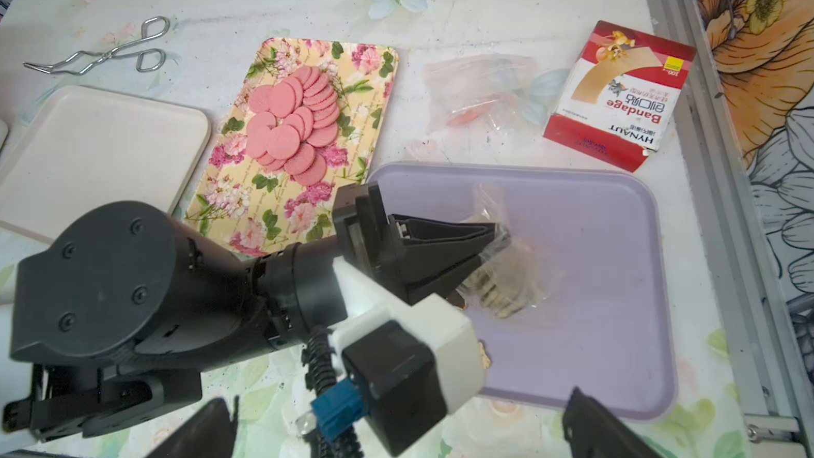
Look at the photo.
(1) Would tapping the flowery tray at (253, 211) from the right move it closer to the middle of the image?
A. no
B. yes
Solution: A
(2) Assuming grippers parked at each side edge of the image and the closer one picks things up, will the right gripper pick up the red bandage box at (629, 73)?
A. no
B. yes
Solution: B
